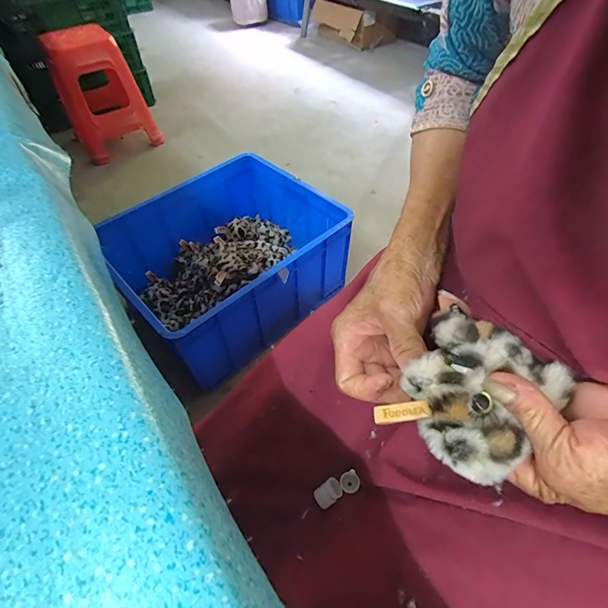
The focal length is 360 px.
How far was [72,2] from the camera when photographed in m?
1.21

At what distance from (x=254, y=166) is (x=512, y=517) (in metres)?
1.13

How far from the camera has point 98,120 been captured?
1359 mm

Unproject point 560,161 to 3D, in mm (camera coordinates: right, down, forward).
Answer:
(112, -62, 156)

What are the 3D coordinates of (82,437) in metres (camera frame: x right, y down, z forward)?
(-0.093, 0.056, 0.149)

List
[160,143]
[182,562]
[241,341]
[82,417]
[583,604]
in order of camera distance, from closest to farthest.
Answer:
[182,562] → [82,417] → [583,604] → [241,341] → [160,143]

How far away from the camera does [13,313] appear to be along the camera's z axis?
7.53 inches

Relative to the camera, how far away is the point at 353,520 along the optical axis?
0.29m

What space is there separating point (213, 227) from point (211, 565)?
1.14 meters

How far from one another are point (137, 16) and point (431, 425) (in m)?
2.48

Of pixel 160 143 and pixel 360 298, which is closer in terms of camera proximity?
pixel 360 298

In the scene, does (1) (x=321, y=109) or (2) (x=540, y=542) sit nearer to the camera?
(2) (x=540, y=542)

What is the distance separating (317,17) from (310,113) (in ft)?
2.87

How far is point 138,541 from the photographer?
12.5 centimetres

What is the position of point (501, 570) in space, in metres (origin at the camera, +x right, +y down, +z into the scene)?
(0.123, 0.166, 0.222)

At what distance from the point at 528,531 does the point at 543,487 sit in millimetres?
56

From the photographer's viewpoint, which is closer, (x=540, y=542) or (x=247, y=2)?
(x=540, y=542)

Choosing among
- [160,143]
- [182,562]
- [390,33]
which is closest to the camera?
[182,562]

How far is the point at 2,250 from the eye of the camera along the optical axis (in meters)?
0.22

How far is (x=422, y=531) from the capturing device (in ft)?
0.82

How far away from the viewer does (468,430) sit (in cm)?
19.8

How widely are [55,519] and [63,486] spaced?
0.01 m

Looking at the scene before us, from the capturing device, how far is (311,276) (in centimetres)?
98.4
